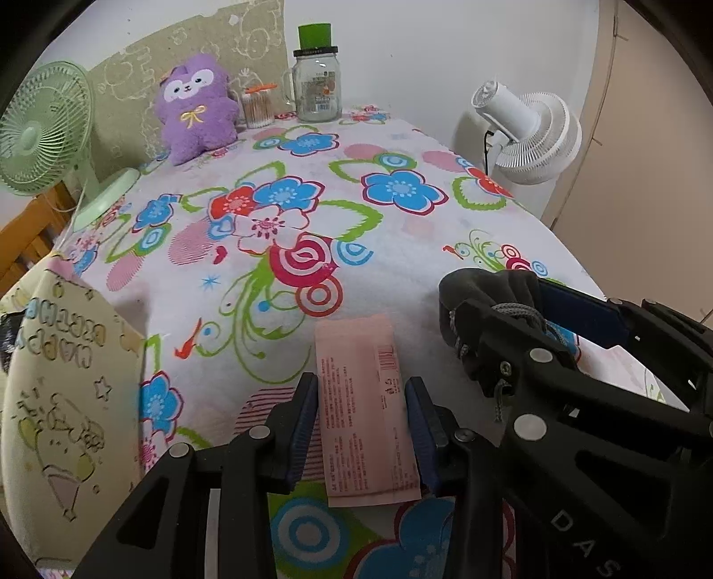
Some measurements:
Input: Camera-to-surface at <439, 172> range? Tell me briefly.
Output: 0.267 m from the camera.
Input: Distance between the flat pink packet at <363, 414> and the floral counter at <401, 249> please
Answer in a sentence.
Output: My estimate is 0.125 m.
Input: The surface at <512, 189> and the surface at <193, 471>: distance? Tell me briefly.
Output: 1.168 m
Input: What's the distance between the surface at <441, 461> and the surface at <439, 172>? Tell me briefly.
Output: Around 0.289 m.
Input: How do the flat pink packet at <363, 414> and the floral counter at <401, 249> compare, which is closer to the camera? Answer in a sentence.
Output: I'd say the flat pink packet.
